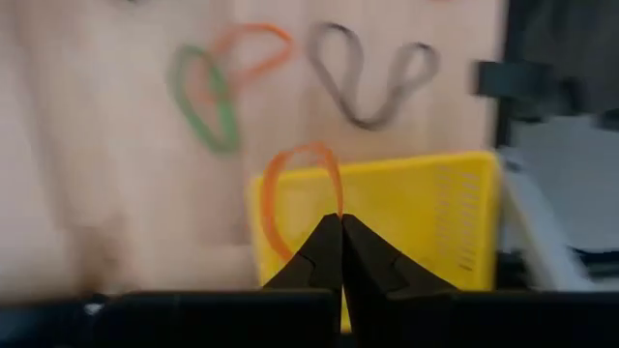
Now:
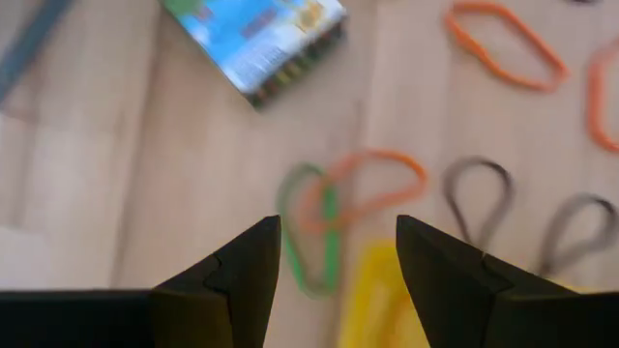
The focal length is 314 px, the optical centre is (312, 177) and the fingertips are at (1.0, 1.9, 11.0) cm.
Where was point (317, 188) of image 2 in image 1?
[203, 66]
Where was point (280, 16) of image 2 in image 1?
out of view
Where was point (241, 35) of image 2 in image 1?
out of view
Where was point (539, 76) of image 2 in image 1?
out of view
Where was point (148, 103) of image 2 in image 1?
out of view
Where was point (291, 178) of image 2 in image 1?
[179, 60]
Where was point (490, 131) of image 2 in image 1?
out of view
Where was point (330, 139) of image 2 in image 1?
[204, 19]
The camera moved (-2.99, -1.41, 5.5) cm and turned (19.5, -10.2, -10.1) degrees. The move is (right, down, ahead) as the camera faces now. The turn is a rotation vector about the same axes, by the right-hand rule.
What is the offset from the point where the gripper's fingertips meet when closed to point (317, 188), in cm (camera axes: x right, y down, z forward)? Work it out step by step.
Match in image 1: (203, 66)
Lens distortion: small
Corrected for the turn = (203, 66) rotated by (-19.5, 10.2, 10.1) degrees = (277, 168)
Disparity in x = 277 − 317 = -40 px
Pixels from centre = 277 − 312 = -35 px
Depth = (focal length × move right − pixels from centre × move ahead) ÷ disparity = (314 × (-2.99) − (-35) × 5.5) ÷ (-40) = (-938.86 − (-192.5)) ÷ (-40) = -746.36 ÷ (-40) = 18.7 cm
Right of the camera = (x − centre x) × depth ÷ focal length = (317 − 312) × 18.7 ÷ 314 = 0.3 cm
Down from the camera = (y − centre y) × depth ÷ focal length = (188 − 177) × 18.7 ÷ 314 = 0.7 cm
Offset = (right, down, depth) − fingertips = (0.3, 0.7, 18.7) − (1.0, 1.9, 11.0) = (-0.7, -1.2, 7.7) cm
If I closed now, would that point be between the fingertips? no
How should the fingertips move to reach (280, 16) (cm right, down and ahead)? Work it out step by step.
Match in image 1: out of view, so can't triangulate
Estimated depth ≈ 16.8 cm
Right of the camera = (x − centre x) × depth ÷ focal length = (280 − 312) × 16.8 ÷ 314 = -1.7 cm
Down from the camera = (y − centre y) × depth ÷ focal length = (16 − 177) × 16.8 ÷ 314 = -8.6 cm
Offset = (right, down, depth) − fingertips = (-1.7, -8.6, 16.8) − (1.0, 1.9, 11.0) = (-2.7, -10.5, 5.8) cm
If I closed now, would that point be between the fingertips? no
